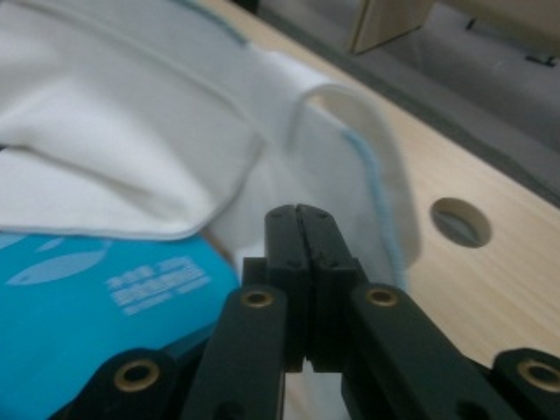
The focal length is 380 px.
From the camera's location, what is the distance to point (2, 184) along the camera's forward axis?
160 mm

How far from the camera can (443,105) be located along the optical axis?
1.712 metres

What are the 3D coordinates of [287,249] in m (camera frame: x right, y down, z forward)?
(0.002, 0.009, 0.087)

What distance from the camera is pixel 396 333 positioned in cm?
6.2

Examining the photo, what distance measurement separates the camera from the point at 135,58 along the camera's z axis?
0.179 metres

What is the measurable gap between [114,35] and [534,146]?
1852mm

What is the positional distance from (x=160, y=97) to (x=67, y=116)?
49mm

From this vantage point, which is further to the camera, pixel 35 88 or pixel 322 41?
pixel 322 41

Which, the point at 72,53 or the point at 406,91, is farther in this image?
the point at 406,91

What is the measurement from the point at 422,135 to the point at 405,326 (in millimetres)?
351

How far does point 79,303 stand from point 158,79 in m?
0.108

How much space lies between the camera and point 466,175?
0.358 metres

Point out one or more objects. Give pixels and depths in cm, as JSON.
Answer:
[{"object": "blue packet", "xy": [81, 296], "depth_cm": 12.4}, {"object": "white cloth", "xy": [126, 132], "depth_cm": 17.8}]

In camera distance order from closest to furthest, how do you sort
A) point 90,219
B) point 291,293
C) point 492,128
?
point 291,293
point 90,219
point 492,128

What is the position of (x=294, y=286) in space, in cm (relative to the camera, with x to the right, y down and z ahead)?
(0.3, 1.6, 7.9)

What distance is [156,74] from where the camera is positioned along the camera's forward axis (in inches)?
6.95

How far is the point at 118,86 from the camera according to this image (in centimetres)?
18.3

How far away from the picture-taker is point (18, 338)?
0.110 meters
